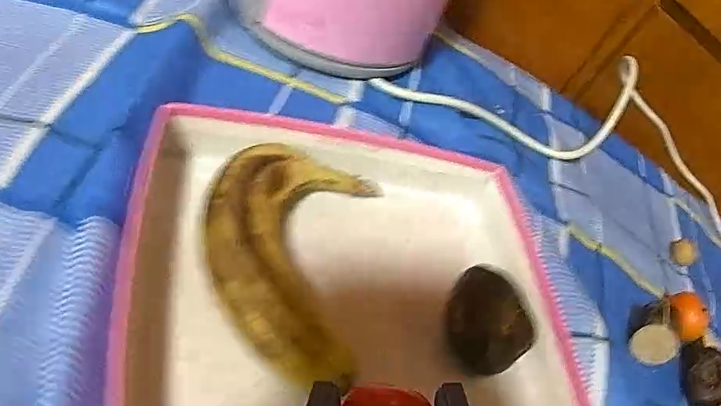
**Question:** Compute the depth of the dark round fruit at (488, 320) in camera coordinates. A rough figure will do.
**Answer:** about 0.20 meters

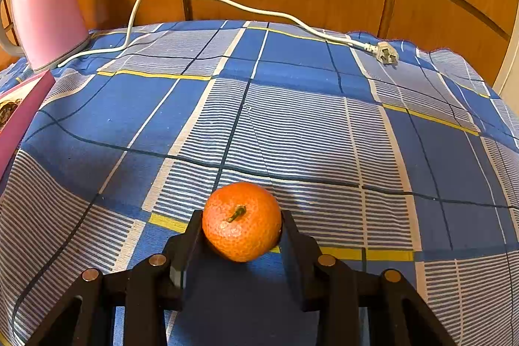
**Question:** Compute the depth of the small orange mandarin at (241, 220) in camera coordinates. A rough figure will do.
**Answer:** about 0.09 meters

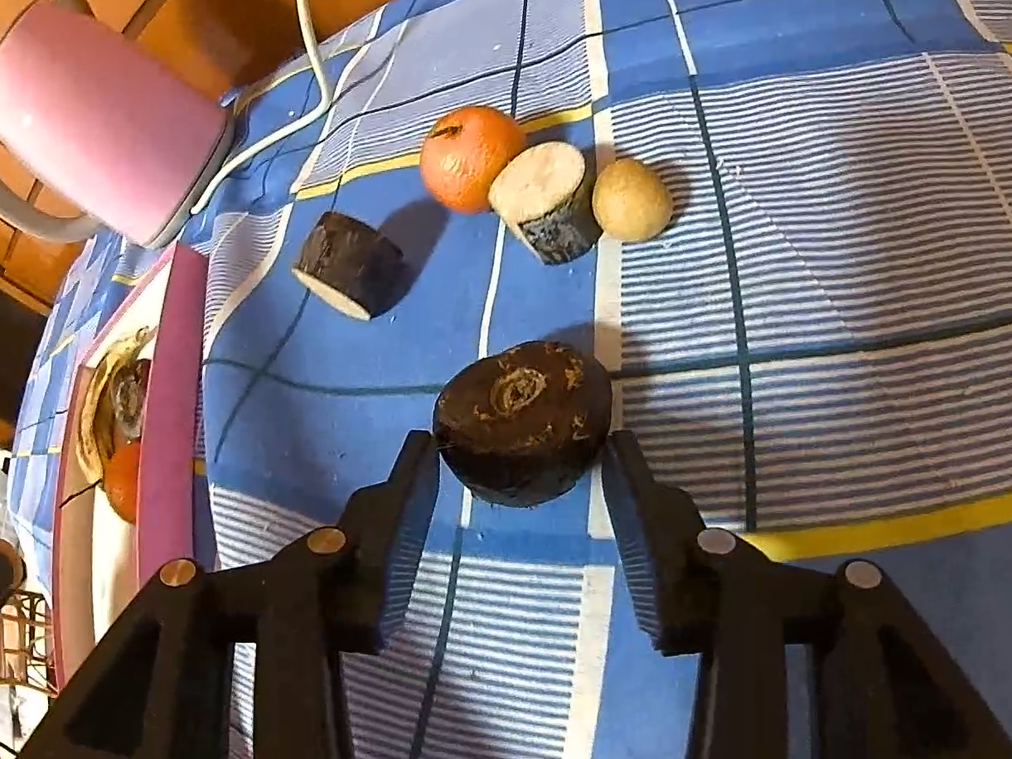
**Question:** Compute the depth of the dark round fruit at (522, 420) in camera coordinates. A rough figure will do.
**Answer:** about 0.11 meters

